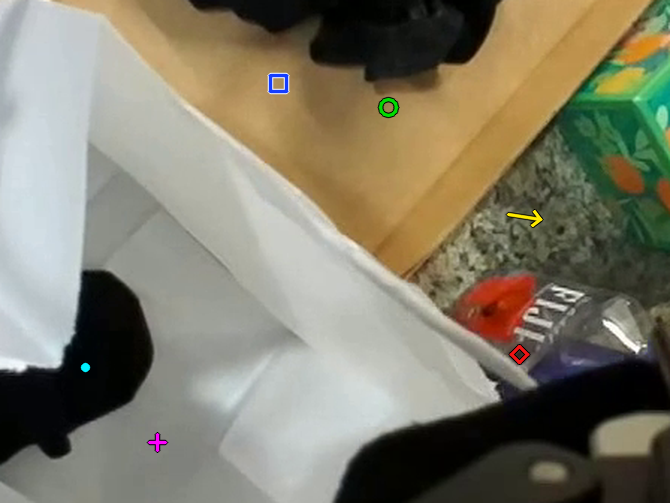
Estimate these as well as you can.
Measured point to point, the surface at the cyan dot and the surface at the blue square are 17.5 cm apart.
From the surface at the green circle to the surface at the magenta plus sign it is 22.0 cm.
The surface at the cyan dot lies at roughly 56.3 cm from the camera.
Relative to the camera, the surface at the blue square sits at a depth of 59.9 cm.
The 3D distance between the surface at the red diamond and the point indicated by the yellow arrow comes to 12.7 cm.
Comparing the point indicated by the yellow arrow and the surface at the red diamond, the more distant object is the point indicated by the yellow arrow.
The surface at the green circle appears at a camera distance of 62.5 cm.
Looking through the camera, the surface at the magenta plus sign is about 59.5 cm away.
